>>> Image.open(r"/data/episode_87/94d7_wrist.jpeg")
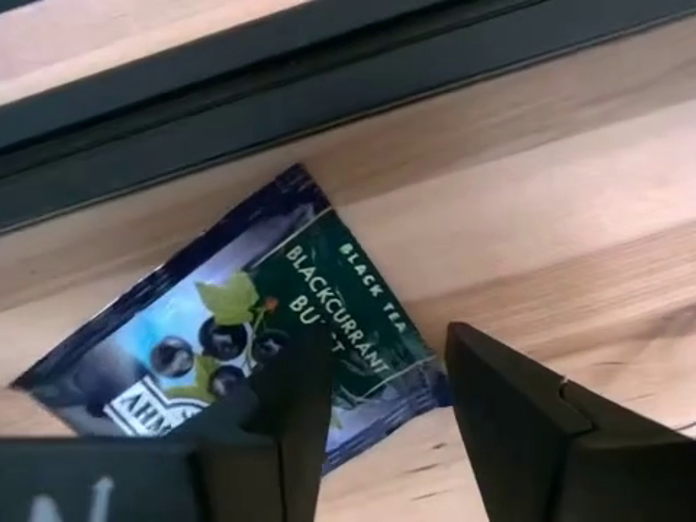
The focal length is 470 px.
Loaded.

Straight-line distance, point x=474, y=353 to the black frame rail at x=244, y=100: sixty-two millimetres.
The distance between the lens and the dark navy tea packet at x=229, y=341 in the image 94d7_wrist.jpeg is ninety-five millimetres.
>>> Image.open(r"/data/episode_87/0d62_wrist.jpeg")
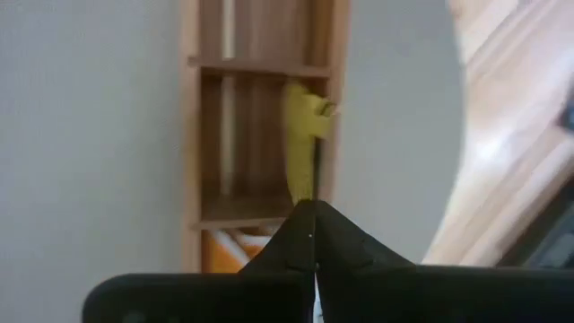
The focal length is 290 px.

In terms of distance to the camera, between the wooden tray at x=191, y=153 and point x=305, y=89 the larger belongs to point x=305, y=89.
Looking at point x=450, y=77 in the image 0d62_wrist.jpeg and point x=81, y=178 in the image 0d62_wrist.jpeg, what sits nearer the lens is point x=81, y=178 in the image 0d62_wrist.jpeg.
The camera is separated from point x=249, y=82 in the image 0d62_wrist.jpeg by one hundred seventy-three millimetres.
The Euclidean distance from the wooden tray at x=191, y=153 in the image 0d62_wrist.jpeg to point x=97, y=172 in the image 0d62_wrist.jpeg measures seventy-four millimetres.
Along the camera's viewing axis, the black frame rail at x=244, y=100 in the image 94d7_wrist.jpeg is eighty-five millimetres out.
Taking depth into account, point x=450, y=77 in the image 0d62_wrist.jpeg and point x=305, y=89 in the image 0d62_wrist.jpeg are one hundred forty-two millimetres apart.
